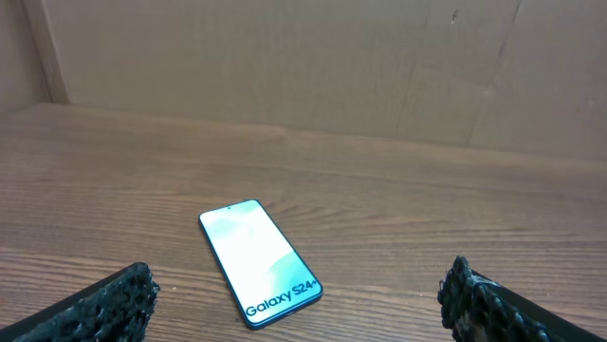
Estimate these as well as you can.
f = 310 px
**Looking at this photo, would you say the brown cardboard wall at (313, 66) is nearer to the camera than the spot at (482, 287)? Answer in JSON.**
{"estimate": false}

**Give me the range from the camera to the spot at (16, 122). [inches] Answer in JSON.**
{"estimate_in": 21.4}

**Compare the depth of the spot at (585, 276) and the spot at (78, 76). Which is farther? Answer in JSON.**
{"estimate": "spot at (78, 76)"}

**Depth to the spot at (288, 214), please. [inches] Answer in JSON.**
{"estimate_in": 15.2}

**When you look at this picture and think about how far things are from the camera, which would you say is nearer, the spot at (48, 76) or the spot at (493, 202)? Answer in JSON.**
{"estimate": "spot at (493, 202)"}

